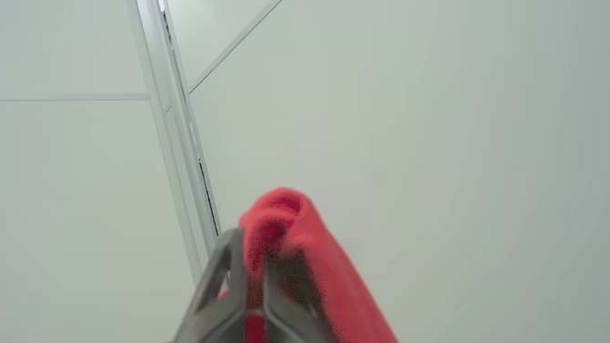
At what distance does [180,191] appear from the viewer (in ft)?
2.664

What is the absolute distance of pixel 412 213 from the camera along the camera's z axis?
685 millimetres

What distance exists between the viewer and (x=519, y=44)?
0.604 metres

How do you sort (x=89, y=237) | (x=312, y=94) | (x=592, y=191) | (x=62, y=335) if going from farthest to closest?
(x=312, y=94), (x=89, y=237), (x=62, y=335), (x=592, y=191)

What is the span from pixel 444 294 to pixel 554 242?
0.493 feet

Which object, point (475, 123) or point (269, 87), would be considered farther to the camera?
point (269, 87)

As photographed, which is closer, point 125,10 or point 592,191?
point 592,191

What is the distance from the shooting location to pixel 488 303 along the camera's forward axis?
63.9 cm

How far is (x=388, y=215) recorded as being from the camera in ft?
2.295

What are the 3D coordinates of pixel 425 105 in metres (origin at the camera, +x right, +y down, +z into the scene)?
(0.167, -0.091, 0.680)

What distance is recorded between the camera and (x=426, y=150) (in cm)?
68.3

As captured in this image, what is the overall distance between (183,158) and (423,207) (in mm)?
431

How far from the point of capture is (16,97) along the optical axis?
73.1 cm

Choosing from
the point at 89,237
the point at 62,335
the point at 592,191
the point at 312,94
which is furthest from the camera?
the point at 312,94

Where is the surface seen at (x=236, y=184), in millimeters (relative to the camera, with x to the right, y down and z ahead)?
(-130, 26, 855)

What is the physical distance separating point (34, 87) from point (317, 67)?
1.641ft

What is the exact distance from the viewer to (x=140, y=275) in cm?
72.7

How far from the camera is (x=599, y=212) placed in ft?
1.841

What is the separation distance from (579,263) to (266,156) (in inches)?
19.48

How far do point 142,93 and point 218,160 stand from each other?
19.8 centimetres

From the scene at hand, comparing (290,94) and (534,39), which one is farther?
(290,94)

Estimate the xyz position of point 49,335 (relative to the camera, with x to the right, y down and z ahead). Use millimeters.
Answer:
(-388, 249, 628)

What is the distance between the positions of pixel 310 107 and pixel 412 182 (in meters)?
0.223
